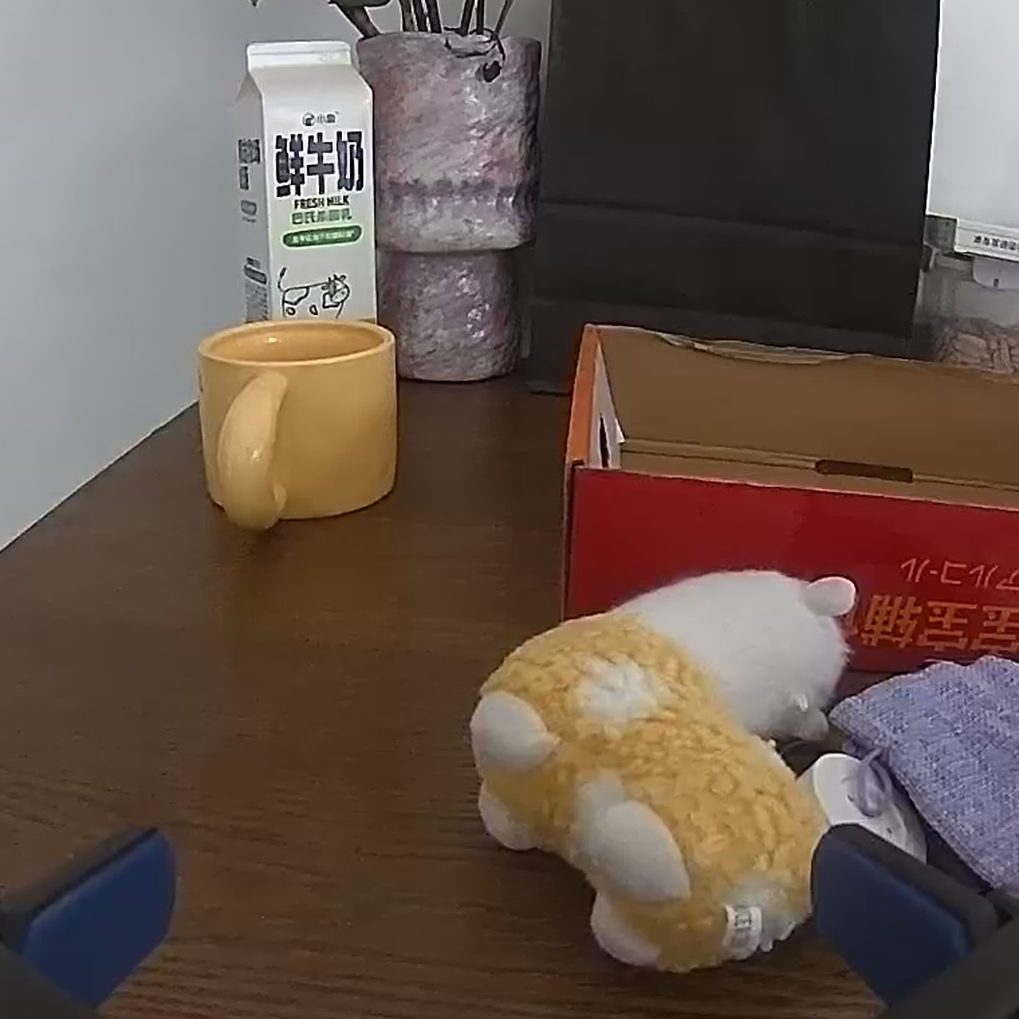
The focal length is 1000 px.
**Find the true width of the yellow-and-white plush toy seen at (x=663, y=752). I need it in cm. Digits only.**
7.8

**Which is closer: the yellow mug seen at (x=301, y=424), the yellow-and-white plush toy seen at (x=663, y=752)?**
yellow-and-white plush toy

